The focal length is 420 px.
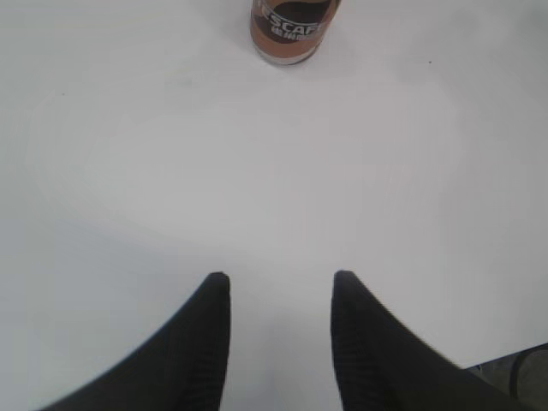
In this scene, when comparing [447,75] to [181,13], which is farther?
[447,75]

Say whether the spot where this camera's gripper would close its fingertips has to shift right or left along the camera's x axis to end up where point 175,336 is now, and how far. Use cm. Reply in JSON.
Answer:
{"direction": "left", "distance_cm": 2.2}

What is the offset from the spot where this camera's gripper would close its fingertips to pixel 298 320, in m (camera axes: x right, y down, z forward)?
(0.015, 0.064, 0.192)

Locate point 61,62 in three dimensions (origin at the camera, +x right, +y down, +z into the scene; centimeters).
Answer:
(-15.7, -9.5, 31.3)

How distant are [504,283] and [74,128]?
1.154ft

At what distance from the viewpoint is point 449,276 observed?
0.334 m

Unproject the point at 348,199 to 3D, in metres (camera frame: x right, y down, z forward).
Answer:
(0.058, 0.006, 0.331)

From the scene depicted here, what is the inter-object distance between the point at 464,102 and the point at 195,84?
223 millimetres

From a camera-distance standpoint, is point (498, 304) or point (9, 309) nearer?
point (9, 309)

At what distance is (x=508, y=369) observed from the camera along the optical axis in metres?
0.337

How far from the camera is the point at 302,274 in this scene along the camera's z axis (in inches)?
12.49

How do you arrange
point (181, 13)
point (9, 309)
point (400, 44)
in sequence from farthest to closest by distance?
point (400, 44) → point (181, 13) → point (9, 309)

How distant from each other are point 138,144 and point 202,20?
0.111 metres

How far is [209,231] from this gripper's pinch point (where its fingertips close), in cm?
19.8

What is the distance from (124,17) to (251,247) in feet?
0.657

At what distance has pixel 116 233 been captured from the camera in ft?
0.991

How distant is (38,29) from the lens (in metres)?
0.314

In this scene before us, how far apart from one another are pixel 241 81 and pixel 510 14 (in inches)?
9.74

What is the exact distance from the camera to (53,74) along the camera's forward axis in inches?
12.25

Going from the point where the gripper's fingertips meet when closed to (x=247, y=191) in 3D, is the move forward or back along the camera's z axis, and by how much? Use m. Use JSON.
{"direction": "forward", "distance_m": 0.199}

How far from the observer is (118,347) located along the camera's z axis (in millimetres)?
292

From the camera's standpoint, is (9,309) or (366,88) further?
(366,88)

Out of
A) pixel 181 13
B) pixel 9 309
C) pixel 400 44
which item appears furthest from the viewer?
pixel 400 44

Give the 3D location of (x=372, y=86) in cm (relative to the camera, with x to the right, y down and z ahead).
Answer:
(8.1, -8.6, 34.7)

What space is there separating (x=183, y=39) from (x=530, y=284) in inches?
13.29

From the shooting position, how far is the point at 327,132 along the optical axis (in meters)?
0.336

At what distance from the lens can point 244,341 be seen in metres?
0.305
